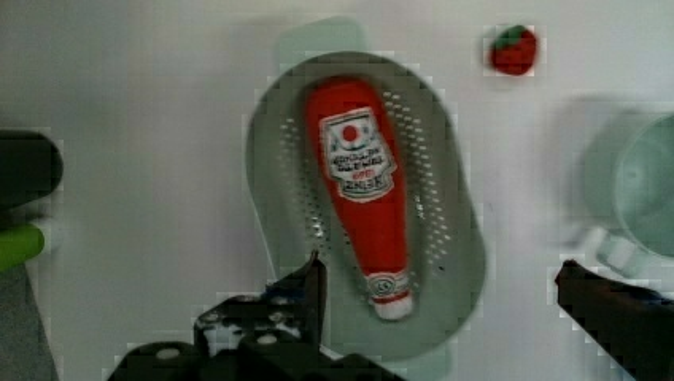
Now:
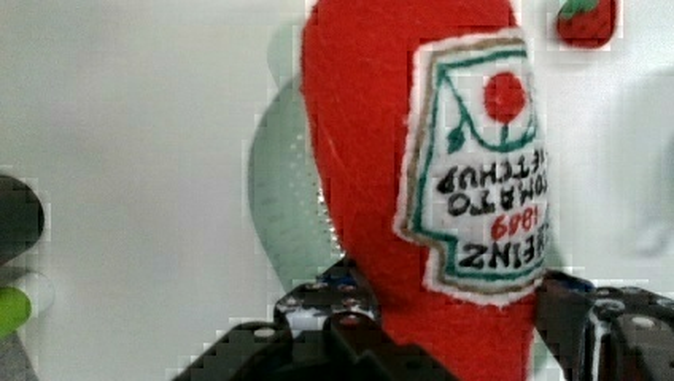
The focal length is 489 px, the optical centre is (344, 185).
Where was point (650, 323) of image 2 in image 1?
on the gripper
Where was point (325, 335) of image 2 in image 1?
on the gripper
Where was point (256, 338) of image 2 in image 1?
on the gripper
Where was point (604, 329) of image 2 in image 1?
on the gripper
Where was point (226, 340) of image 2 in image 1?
on the gripper
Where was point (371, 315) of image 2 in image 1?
on the gripper
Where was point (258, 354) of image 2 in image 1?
on the gripper
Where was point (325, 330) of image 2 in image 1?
on the gripper
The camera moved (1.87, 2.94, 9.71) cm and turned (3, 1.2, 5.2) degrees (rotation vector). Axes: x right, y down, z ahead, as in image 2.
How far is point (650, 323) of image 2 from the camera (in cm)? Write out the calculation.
In image 1: it moves with the camera, so can't triangulate
Depth by eye ≈ 11.1 cm
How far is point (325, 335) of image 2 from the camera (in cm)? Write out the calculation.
In image 1: it moves with the camera, so can't triangulate
Depth by eye ≈ 10.8 cm
